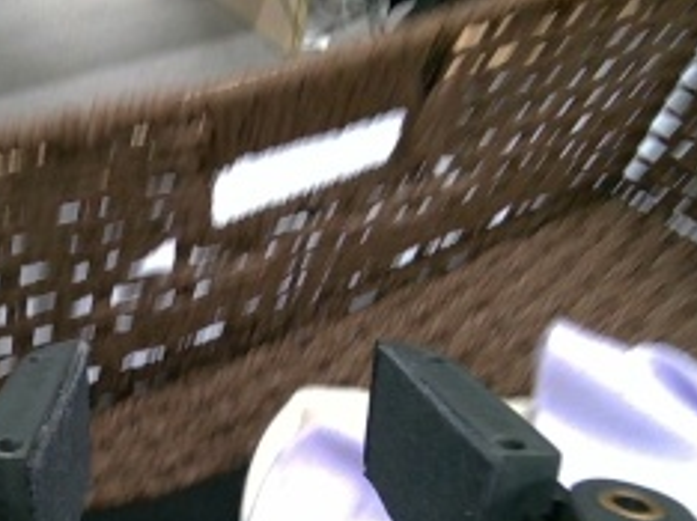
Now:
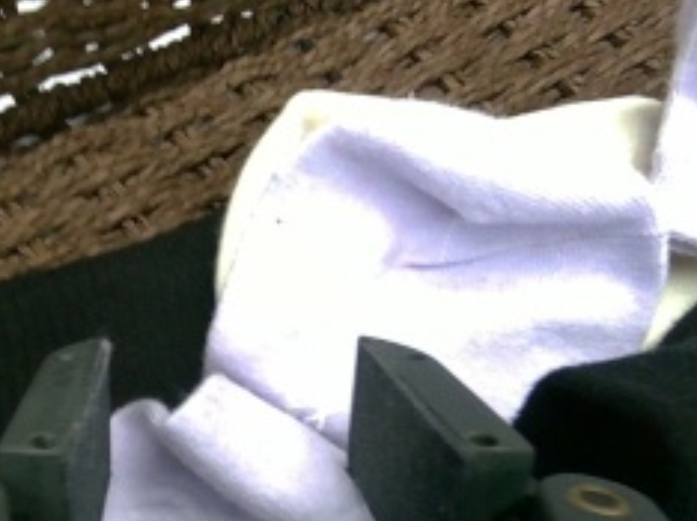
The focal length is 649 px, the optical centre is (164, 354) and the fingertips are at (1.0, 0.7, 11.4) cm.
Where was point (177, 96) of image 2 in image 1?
[214, 373]
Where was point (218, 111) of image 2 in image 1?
[243, 385]
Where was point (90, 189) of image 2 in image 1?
[151, 440]
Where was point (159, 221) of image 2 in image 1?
[198, 469]
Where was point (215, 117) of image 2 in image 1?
[241, 390]
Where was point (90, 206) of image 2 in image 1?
[150, 454]
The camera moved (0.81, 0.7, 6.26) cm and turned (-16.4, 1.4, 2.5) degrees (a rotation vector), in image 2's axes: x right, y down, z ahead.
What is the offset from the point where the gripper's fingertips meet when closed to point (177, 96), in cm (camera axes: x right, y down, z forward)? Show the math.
In image 1: (214, 373)
Lens distortion: small
Corrected for the turn = (214, 373) rotated by (16.4, -1.4, -2.5) degrees = (196, 182)
Shift in y = 182 - 96 = 86 px
Pixels from centre = 182 - 354 = -172 px
Depth = (focal length × move down - pixels from centre × move ahead) / shift = (649 × 0.7 - (-172) × 6.26) / 86 = (454.3 - (-1076.72)) / 86 = 1531.02 / 86 = 17.8 cm
Right of the camera = (x - centre x) × depth / focal length = (177 - 164) × 17.8 / 649 = 0.4 cm
Down from the camera = (y - centre y) × depth / focal length = (96 - 354) × 17.8 / 649 = -7.1 cm
Offset = (right, down, depth) - fingertips = (0.4, -7.1, 17.8) - (1.0, 0.7, 11.4) = (-0.6, -7.8, 6.4) cm
Would the fingertips close on that exact spot? no
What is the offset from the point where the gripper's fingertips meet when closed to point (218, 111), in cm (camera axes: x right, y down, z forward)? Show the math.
In image 1: (243, 385)
Lens distortion: small
Corrected for the turn = (243, 385) rotated by (16.4, -1.4, -2.5) degrees = (226, 193)
Shift in y = 193 - 111 = 82 px
Pixels from centre = 193 - 354 = -161 px
Depth = (focal length × move down - pixels from centre × move ahead) / shift = (649 × 0.7 - (-161) × 6.26) / 82 = (454.3 - (-1007.86)) / 82 = 1462.16 / 82 = 17.8 cm
Right of the camera = (x - centre x) × depth / focal length = (218 - 164) × 17.8 / 649 = 1.5 cm
Down from the camera = (y - centre y) × depth / focal length = (111 - 354) × 17.8 / 649 = -6.7 cm
Offset = (right, down, depth) - fingertips = (1.5, -6.7, 17.8) - (1.0, 0.7, 11.4) = (0.5, -7.4, 6.4) cm
Would the fingertips close on that exact spot? no
